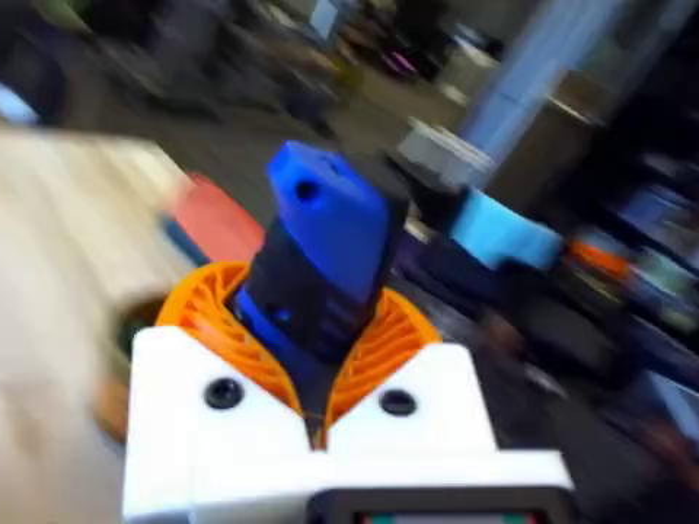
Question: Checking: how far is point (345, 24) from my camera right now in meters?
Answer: 5.77m

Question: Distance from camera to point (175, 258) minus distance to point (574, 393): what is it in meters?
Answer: -2.32m

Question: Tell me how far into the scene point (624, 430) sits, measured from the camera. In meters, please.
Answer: 2.91m

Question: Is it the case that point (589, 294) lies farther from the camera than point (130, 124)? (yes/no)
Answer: No

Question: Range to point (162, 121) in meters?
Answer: 3.61m

